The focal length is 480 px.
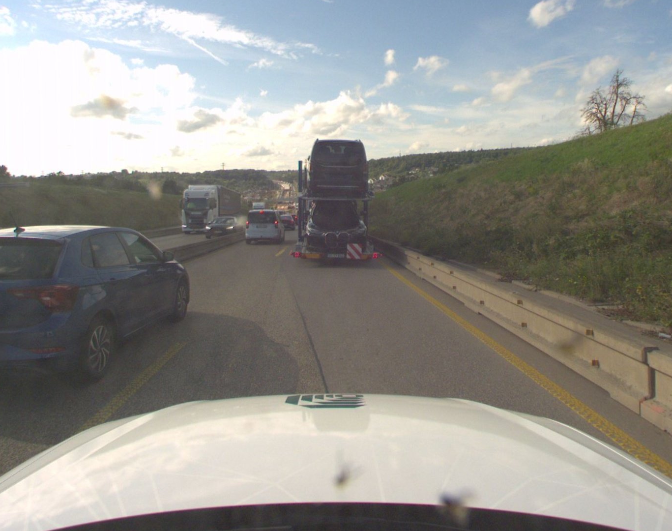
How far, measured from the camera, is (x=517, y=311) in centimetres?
620

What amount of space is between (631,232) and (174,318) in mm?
12753

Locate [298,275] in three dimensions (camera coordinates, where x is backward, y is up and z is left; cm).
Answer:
(-1245, -21, 99)

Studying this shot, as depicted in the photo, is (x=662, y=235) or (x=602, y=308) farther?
(x=662, y=235)

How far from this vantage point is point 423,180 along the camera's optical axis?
211 feet

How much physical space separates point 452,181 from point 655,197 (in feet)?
106

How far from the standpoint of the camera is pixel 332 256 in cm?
1394

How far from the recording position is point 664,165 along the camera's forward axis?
1716 cm

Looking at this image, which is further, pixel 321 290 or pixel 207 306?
pixel 321 290

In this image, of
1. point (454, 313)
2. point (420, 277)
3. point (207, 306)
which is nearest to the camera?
point (454, 313)

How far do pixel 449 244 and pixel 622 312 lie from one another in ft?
34.2

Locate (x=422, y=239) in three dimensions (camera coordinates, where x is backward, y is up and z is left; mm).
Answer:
(-20675, 1147, -3672)

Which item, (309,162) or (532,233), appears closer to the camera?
(532,233)

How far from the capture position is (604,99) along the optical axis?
62.8 metres

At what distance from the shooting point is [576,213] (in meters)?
18.6

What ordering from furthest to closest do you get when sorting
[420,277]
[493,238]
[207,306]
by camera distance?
[493,238], [420,277], [207,306]

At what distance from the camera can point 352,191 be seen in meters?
14.3

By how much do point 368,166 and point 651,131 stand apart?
14.9 meters

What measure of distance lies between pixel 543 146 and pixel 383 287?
97.1 ft

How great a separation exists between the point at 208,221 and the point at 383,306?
31883 millimetres

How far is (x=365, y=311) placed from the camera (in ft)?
25.3

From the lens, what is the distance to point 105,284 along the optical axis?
14.9 feet

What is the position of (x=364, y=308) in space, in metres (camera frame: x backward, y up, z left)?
(-8.00, -0.67, -0.44)
